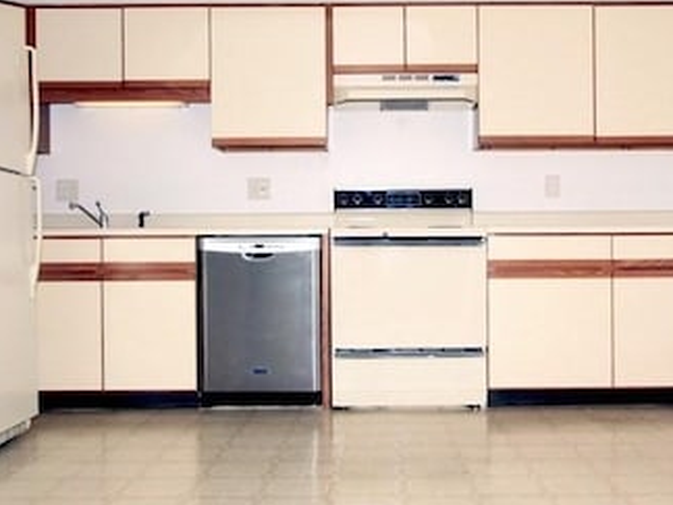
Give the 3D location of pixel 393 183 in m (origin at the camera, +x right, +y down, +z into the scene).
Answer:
(0.32, -0.38, 4.75)

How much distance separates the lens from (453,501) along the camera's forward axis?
2.71 metres

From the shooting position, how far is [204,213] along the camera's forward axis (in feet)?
15.7

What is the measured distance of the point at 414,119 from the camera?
4.74 metres

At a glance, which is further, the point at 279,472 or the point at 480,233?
the point at 480,233

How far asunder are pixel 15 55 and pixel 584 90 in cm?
271

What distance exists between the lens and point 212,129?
14.6ft

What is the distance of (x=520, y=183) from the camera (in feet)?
15.4

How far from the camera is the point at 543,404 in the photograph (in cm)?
420

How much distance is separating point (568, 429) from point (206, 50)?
2590mm

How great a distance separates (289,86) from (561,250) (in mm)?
1619

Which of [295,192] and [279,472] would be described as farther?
[295,192]

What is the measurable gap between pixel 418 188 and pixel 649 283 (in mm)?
1344

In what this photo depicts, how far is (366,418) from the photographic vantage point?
13.1 ft

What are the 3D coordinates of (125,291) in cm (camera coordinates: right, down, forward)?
(-102, 19, 428)

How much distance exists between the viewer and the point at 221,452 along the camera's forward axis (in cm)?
344

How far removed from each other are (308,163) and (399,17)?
0.95 m

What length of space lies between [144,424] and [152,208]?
1.33m

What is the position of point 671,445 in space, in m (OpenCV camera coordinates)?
(1.34, 0.77, 3.36)

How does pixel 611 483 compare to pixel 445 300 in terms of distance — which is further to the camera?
pixel 445 300

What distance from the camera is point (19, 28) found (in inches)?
142
